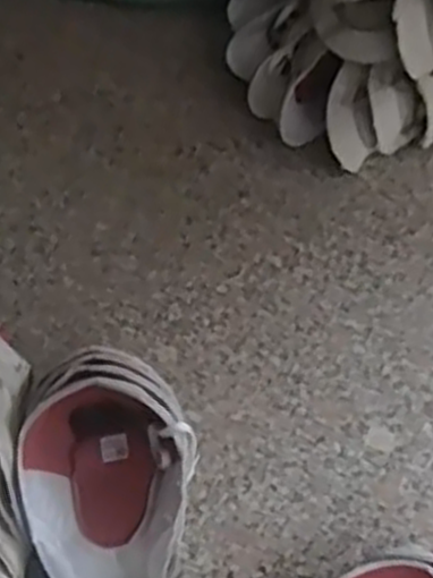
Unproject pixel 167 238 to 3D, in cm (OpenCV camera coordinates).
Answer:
(-6.2, -6.0, 115.0)

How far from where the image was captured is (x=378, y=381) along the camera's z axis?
101.0cm

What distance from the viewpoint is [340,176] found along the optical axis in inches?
48.31

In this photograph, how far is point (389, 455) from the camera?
94.8cm

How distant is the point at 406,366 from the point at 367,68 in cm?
39.4

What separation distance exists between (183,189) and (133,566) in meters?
0.558

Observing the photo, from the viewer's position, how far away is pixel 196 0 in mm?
1537

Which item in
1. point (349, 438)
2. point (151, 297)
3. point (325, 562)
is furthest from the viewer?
point (151, 297)

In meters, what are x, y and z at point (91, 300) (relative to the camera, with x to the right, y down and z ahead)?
(-0.149, 0.015, 1.082)

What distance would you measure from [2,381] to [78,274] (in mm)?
273

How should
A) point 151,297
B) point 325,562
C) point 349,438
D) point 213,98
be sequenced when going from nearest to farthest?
point 325,562
point 349,438
point 151,297
point 213,98

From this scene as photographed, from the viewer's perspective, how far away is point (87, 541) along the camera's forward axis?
2.711 ft

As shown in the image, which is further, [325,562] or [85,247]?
[85,247]

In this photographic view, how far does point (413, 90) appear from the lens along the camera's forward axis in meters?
1.180

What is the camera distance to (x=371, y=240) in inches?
45.68

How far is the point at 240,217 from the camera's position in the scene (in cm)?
118.1

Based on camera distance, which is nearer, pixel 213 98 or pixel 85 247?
pixel 85 247

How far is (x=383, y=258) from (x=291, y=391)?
236 mm

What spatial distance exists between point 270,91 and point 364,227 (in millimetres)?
250

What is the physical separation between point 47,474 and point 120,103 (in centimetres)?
65.3

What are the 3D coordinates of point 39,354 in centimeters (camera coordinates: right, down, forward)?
(-19.9, 7.3, 101.3)

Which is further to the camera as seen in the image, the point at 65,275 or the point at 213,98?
the point at 213,98

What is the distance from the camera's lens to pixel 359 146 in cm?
121.7
